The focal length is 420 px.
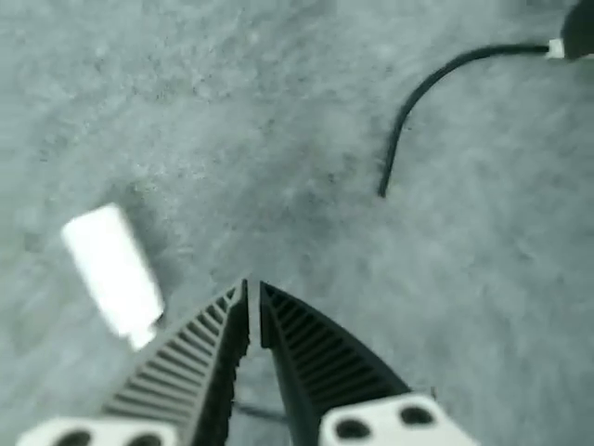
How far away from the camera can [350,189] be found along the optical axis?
0.19 m

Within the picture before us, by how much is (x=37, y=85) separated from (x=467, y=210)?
20.6cm

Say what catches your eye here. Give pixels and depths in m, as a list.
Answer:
- blurred white block [112,268]: 0.176 m

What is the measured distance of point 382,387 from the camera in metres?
0.08

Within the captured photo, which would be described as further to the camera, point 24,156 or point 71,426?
point 24,156

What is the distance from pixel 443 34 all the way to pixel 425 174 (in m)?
0.07

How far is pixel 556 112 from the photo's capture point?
199 millimetres

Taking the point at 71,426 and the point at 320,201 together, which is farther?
the point at 320,201

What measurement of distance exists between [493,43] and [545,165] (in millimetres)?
63

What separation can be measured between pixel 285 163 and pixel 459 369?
4.74 inches

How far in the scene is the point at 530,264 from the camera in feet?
0.63

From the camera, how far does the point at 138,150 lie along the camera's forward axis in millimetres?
192

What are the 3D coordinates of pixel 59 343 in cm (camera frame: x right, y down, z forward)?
(-10.2, 5.1, 18.2)

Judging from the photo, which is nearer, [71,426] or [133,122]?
[71,426]

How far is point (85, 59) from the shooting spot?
19.6 centimetres

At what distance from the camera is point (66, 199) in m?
0.19

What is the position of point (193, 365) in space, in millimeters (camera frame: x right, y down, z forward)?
(-22, 30, 91)

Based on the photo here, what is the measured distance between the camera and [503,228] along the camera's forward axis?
0.19 meters
